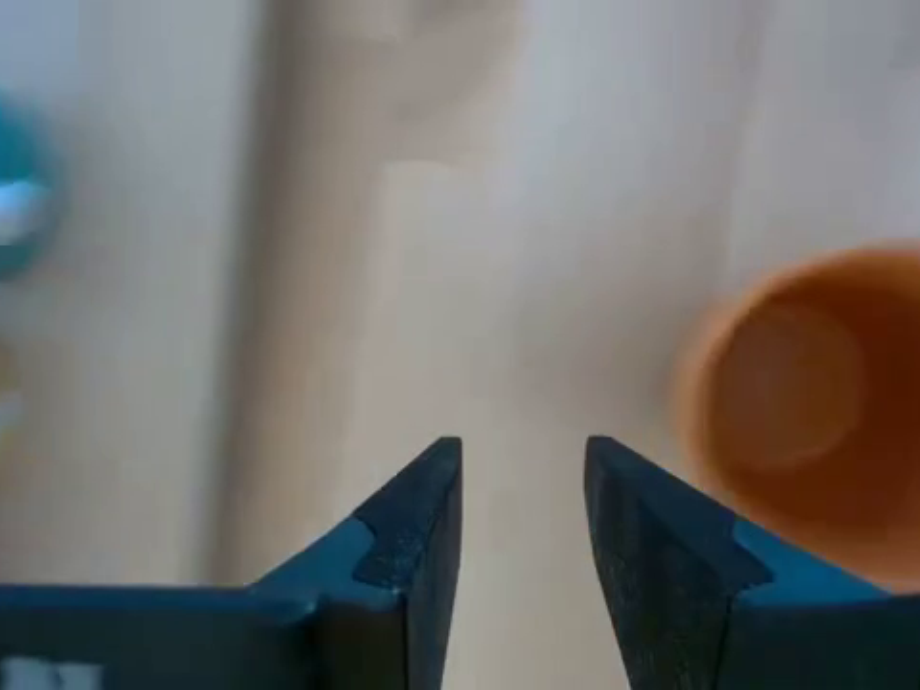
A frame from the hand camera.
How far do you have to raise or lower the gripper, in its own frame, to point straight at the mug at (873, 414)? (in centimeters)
down 4.5cm
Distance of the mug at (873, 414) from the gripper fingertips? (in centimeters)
18.6cm
